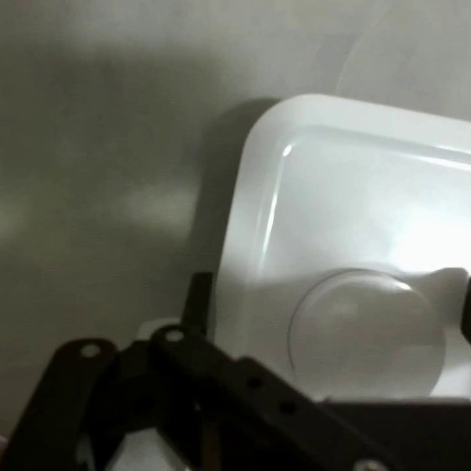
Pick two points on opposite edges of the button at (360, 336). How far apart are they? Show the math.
True size ~ 5.4 cm
Endpoints: (287, 336), (443, 336)
Size in the image = 443 - 287 = 156 px
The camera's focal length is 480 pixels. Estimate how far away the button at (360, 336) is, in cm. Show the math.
Distance from the camera = focal length * true size / size in the image = 480 * 5.4 / 156 = 16.6 cm
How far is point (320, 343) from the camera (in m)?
0.165
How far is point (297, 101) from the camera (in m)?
0.164
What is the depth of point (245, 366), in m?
0.096
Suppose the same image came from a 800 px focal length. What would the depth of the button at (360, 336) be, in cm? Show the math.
Distance from the camera = focal length * true size / size in the image = 800 * 5.4 / 156 = 27.7 cm
